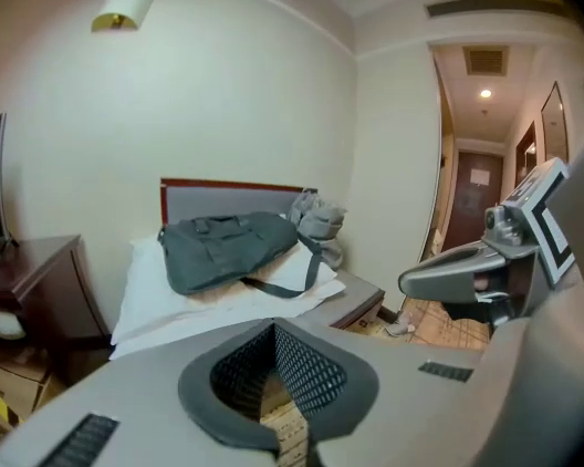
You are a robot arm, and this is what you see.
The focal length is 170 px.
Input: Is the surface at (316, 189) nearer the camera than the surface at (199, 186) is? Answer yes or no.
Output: no
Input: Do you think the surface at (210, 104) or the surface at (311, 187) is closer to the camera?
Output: the surface at (210, 104)
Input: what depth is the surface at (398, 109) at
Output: 99cm
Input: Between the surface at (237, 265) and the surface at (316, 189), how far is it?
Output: 83cm
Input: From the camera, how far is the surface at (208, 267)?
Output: 43cm
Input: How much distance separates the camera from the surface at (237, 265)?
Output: 48cm
